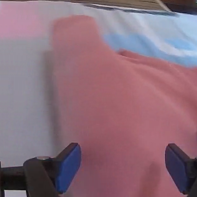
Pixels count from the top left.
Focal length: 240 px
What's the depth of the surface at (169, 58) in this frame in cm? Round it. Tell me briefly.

Measured from the camera, the surface at (169, 58) is 40 cm away.

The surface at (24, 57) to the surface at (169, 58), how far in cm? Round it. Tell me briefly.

The Euclidean distance from the surface at (24, 57) to the surface at (169, 58) measures 25 cm.

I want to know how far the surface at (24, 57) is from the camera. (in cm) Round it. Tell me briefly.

Looking through the camera, the surface at (24, 57) is about 35 cm away.

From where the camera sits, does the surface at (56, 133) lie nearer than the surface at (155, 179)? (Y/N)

N.

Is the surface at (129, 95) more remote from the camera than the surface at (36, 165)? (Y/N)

Y.

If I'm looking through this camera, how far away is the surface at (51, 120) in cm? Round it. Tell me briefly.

The distance from the camera to the surface at (51, 120) is 27 cm.

